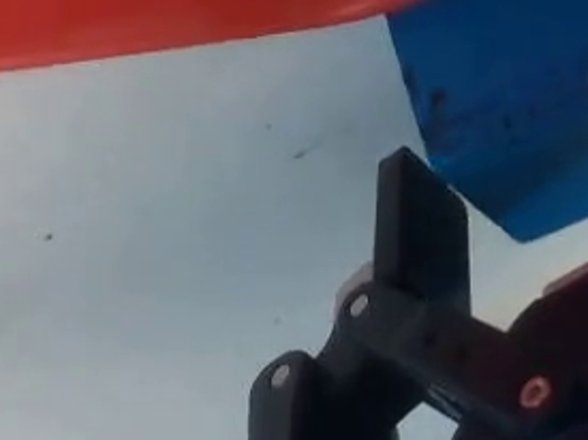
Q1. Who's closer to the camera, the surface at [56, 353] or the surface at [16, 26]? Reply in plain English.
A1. The surface at [16, 26] is in front.

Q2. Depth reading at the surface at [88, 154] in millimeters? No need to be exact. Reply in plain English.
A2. Depth: 293 mm.

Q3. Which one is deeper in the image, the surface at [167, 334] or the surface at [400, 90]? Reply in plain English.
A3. The surface at [167, 334], it's more distant.

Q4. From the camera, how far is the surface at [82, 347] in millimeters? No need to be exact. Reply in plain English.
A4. The camera is 386 mm from the surface at [82, 347].

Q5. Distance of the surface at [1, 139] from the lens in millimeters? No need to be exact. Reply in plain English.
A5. Maybe 281 mm.

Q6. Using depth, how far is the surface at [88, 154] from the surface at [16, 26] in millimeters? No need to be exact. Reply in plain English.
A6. Close to 66 mm.

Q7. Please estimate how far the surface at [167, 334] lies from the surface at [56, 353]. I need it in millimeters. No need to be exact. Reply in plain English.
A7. Best guess: 32 mm.

